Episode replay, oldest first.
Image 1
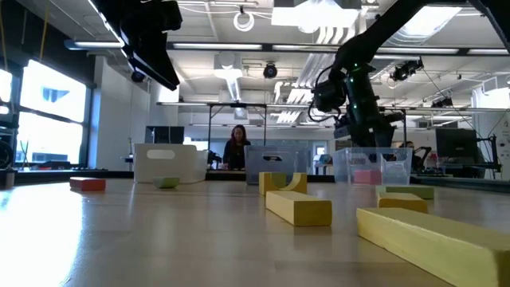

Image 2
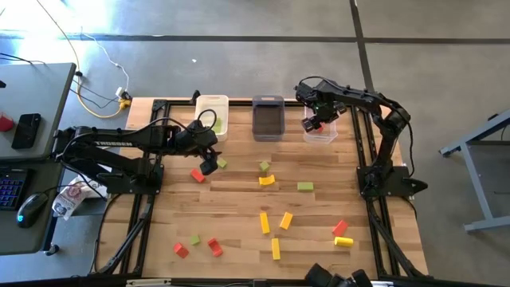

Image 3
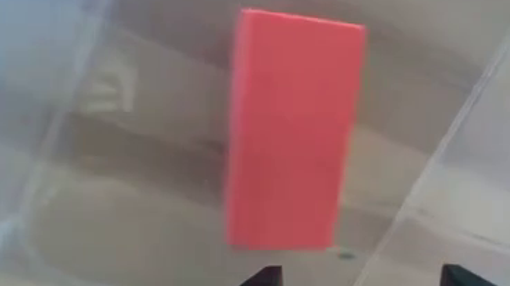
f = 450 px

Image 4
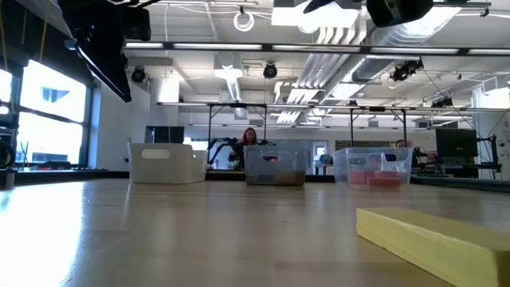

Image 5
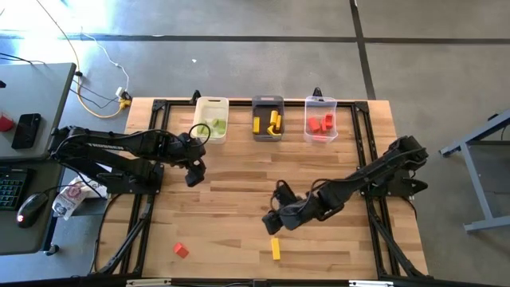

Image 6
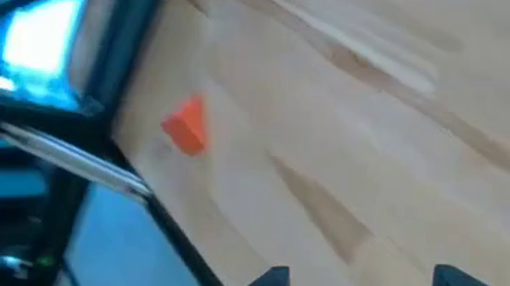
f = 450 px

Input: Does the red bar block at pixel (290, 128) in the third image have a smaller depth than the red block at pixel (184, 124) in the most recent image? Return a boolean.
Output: True
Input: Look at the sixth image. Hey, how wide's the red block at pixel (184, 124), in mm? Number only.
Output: 38
